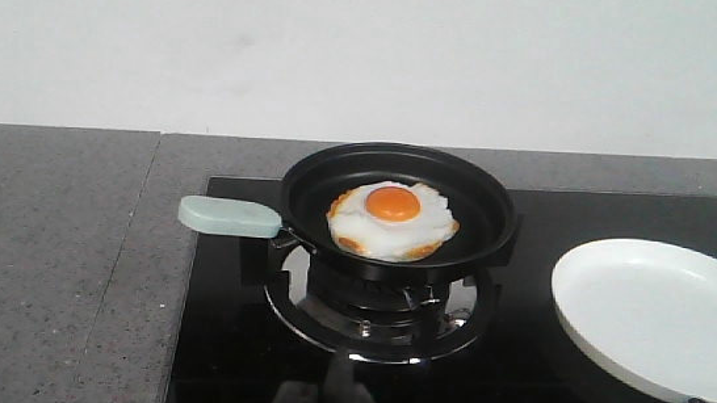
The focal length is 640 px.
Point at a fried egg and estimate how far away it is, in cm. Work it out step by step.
Pixel: (391, 219)
Edge pixels: (327, 219), (458, 224)
Size in the image = √((458 - 327)² + (224 - 219)²) = 131 px
Physical size ≈ 9.3 cm
Depth = focal length · physical size / size in the image = 640 · 9.3 / 131 = 45.4 cm
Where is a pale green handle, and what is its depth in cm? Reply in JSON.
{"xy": [227, 217], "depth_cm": 36.8}
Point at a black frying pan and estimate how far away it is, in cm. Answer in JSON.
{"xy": [487, 223], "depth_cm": 44.7}
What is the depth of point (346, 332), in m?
0.444
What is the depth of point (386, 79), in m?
0.674
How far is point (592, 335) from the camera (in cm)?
46.6
